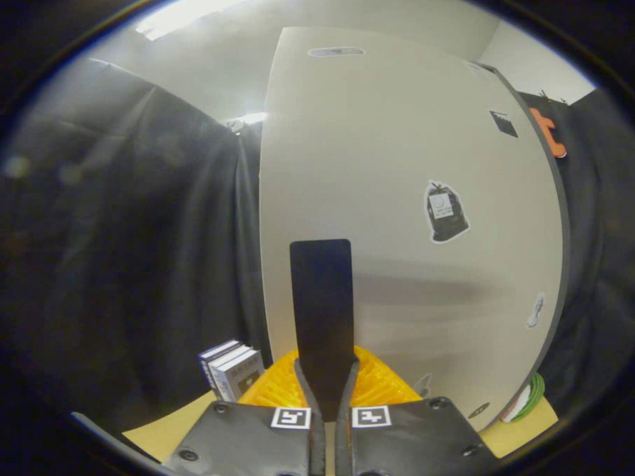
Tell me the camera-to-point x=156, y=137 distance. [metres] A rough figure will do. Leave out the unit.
0.59
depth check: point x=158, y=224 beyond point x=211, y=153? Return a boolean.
false
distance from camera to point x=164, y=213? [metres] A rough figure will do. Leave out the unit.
0.66
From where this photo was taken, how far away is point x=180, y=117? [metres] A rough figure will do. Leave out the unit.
0.67
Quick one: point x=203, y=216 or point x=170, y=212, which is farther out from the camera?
point x=203, y=216
